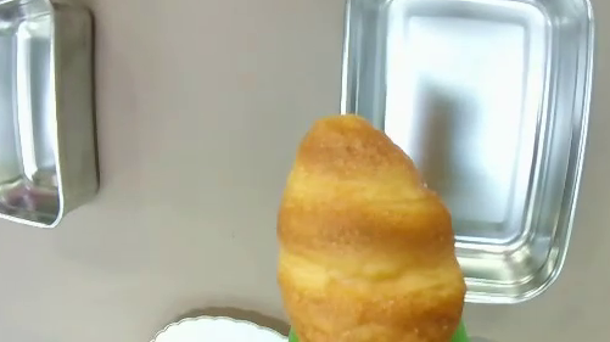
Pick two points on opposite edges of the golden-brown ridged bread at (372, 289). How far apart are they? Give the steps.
Actual span ≈ 4.8 cm
Edges: (286, 308), (461, 270)
Apparent span = √((461 - 286)² + (308 - 270)²) = 179 px
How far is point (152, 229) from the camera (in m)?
0.332
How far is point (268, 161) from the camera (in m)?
0.295
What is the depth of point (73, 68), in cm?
27.2
